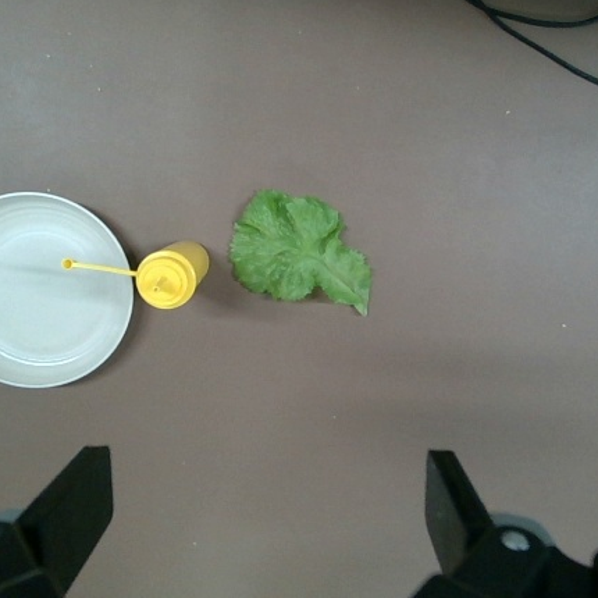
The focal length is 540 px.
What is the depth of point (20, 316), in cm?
55.3
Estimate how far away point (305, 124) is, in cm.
56.7
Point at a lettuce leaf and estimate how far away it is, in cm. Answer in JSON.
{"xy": [299, 249], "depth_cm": 56.5}
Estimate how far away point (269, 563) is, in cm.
61.4
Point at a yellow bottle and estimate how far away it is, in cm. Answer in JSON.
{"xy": [171, 276], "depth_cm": 42.0}
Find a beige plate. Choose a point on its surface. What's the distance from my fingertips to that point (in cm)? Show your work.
Where the fingertips would meet: at (273, 462), depth ≈ 16.4 cm
Beige plate: at (28, 289), depth ≈ 55.2 cm
Forward = object depth − fingertip depth = 55.2 − 16.4 = 38.8 cm
Right of the fingertips ≈ -27.9 cm
Down from the fingertips ≈ -3.6 cm
Total distance = √(forward² + right² + down²) = √(38.8² + (-27.9)² + (-3.6)²) = 47.9 cm
